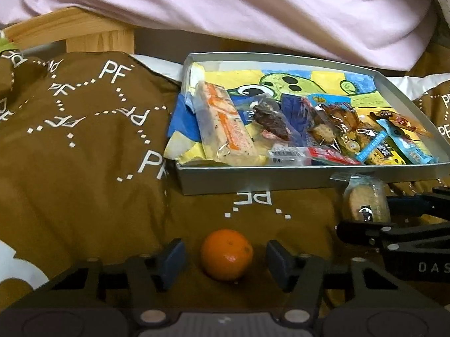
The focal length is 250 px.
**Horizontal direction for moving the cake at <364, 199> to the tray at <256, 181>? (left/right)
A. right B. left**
B

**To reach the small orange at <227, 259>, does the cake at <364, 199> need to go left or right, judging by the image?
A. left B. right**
A

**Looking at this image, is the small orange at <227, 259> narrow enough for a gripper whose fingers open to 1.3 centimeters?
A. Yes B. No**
B

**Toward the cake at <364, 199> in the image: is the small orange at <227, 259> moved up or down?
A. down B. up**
B

